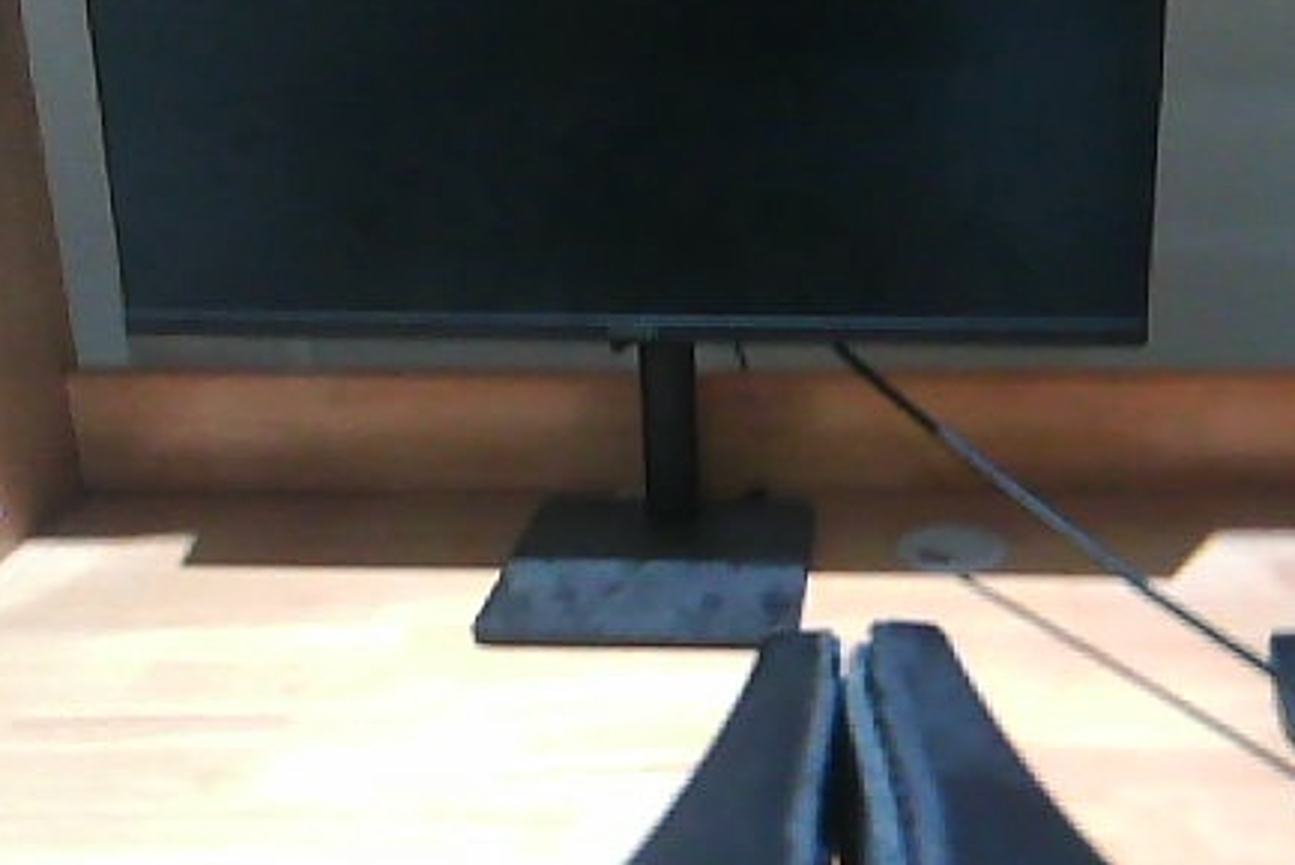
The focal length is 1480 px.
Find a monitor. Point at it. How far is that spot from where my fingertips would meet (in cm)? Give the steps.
Where the fingertips would meet: at (853, 739), depth ~ 12.0 cm
Monitor: at (659, 25), depth ~ 72.5 cm
Ahead = object depth - fingertip depth = 72.5 - 12.0 = 60.5 cm
Right of the fingertips ~ -9.4 cm
Down from the fingertips ~ -19.8 cm
Total distance = sqrt(ahead**2 + right**2 + down**2) = sqrt(60.5**2 + (-9.4)**2 + (-19.8)**2) = 64.3 cm
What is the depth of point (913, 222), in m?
0.751
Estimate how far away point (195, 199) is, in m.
0.746
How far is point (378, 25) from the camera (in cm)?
72.4
